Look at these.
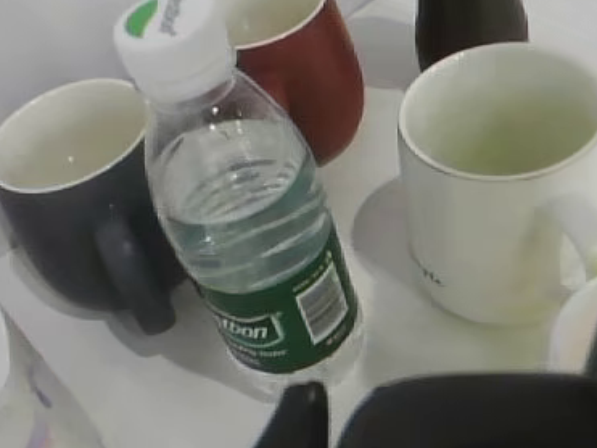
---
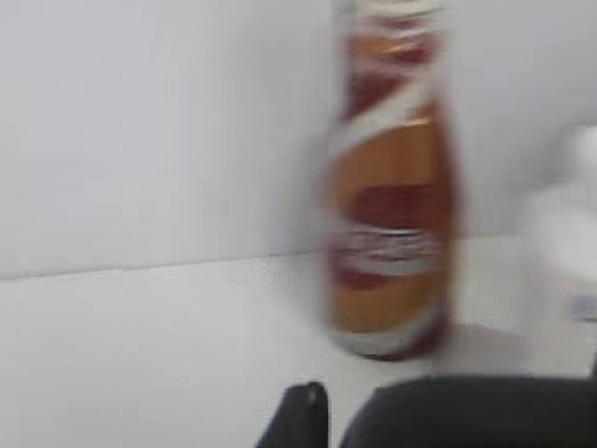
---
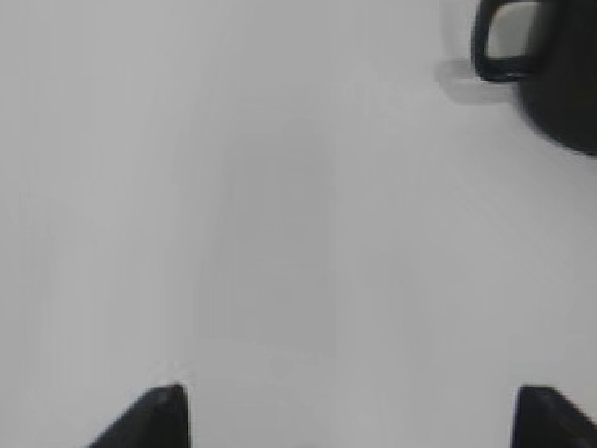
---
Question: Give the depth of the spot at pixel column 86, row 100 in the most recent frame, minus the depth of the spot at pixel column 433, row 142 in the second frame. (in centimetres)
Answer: 12.9 cm.

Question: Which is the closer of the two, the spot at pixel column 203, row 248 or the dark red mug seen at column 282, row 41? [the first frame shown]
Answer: The spot at pixel column 203, row 248.

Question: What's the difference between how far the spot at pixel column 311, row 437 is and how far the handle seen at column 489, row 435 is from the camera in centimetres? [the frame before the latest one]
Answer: 2.2 cm.

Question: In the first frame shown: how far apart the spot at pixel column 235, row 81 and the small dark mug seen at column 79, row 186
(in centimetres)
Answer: 11.5 cm.

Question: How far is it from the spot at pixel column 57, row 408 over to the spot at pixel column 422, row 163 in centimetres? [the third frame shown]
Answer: 19.4 cm.

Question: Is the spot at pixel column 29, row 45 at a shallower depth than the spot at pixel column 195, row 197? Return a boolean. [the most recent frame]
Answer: False

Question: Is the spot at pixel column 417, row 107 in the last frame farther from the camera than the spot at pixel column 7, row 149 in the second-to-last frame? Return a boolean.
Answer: True

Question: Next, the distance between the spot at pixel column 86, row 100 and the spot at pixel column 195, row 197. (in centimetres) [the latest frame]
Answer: 9.3 cm.

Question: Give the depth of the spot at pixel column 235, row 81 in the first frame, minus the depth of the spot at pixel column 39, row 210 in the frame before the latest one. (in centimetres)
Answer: -11.8 cm.

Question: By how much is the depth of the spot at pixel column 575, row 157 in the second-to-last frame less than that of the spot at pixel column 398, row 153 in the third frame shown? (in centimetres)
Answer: 14.8 cm.

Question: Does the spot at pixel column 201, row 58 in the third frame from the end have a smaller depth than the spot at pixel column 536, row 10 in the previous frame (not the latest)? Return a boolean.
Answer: True

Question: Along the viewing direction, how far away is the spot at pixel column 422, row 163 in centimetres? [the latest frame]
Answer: 37.7 cm.

